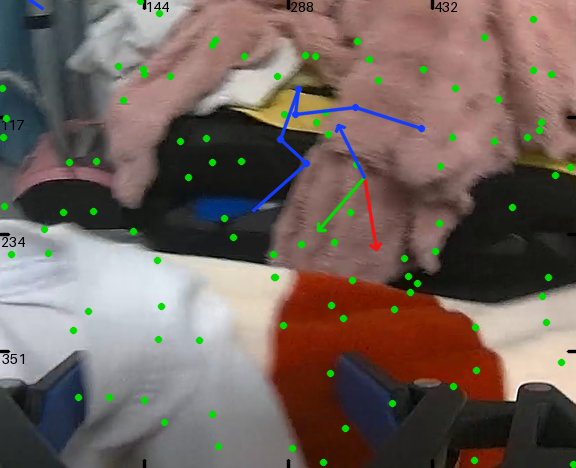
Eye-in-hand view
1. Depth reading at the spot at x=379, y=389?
0.103 m
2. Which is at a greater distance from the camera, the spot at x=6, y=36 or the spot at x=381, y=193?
the spot at x=6, y=36
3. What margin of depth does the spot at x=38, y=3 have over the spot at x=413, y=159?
0.264 m
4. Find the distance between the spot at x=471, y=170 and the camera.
0.570 m
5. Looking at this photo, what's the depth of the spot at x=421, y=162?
0.543 m
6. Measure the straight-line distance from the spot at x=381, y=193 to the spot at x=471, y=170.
0.113 m
